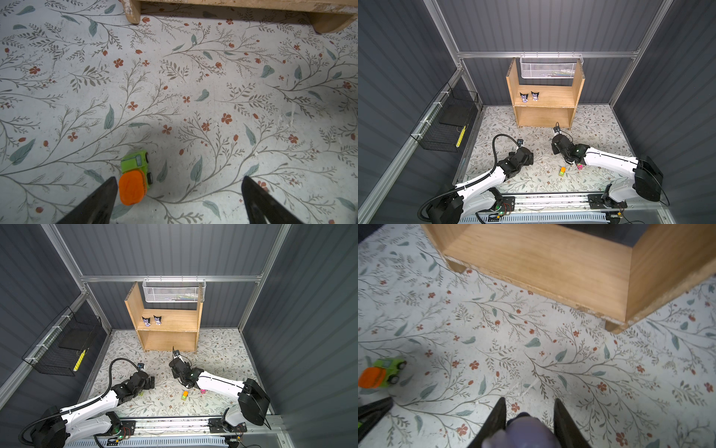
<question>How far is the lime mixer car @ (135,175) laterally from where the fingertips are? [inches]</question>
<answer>left 1.8</answer>
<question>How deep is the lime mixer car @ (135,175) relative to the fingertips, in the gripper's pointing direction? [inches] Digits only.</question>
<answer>1.2</answer>
